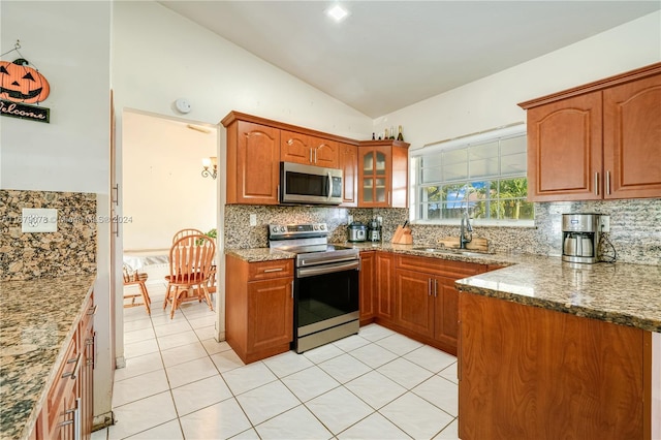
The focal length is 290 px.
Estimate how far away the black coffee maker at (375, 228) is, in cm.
373.7
